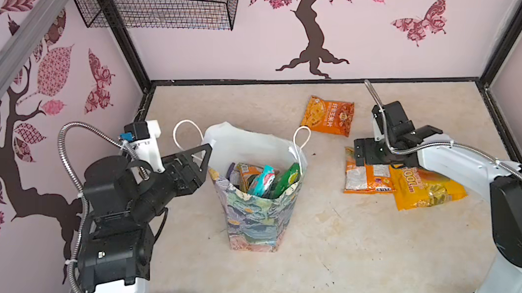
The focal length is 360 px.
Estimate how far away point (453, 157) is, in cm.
60.2
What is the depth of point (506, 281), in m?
0.572
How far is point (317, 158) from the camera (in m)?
1.053
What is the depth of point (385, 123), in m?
0.756
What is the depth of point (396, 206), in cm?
94.4
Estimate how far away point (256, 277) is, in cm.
83.6
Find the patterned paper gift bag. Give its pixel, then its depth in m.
(258, 179), 0.737 m
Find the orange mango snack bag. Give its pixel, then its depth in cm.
(248, 172), 90.2 cm
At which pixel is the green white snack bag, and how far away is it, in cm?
(292, 175), 77.2 cm
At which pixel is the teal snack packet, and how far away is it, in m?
(265, 185), 0.743 m
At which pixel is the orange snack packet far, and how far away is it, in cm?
(335, 118), 110.6 cm
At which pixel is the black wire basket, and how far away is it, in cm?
(140, 1), 122.7 cm
